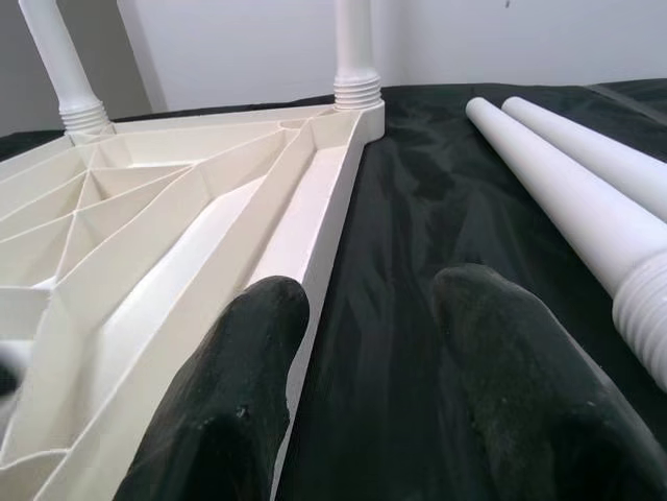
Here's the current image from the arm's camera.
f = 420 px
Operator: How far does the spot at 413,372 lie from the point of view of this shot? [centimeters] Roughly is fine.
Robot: 15 centimetres
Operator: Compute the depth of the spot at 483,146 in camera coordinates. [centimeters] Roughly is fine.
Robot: 36 centimetres
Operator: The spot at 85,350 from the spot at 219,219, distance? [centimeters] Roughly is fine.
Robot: 13 centimetres
